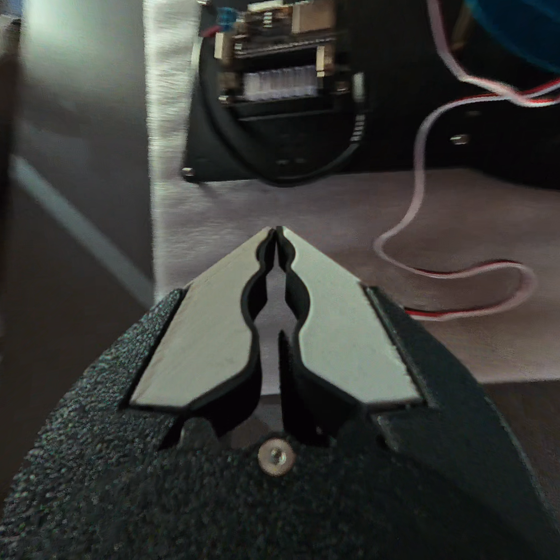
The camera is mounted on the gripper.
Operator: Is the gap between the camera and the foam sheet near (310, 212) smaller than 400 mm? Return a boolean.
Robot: true
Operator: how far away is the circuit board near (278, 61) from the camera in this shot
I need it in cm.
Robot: 15.2 cm
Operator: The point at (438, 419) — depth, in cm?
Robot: 6.3 cm
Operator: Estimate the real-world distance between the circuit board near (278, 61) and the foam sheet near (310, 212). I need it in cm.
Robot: 7.9 cm
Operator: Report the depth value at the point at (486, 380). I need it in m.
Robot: 0.143 m
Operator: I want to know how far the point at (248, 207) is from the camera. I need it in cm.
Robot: 17.8 cm
